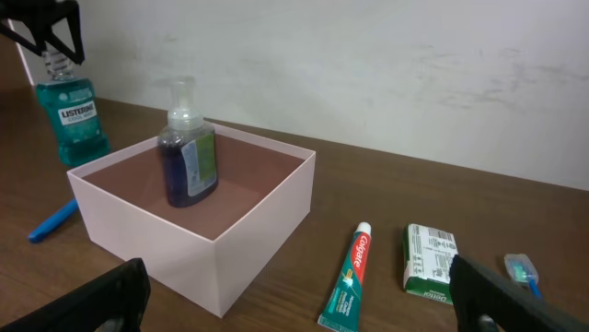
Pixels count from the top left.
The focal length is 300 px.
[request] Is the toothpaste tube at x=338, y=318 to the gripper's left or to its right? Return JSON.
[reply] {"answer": "right"}
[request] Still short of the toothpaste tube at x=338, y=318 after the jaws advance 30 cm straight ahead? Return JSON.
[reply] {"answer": false}
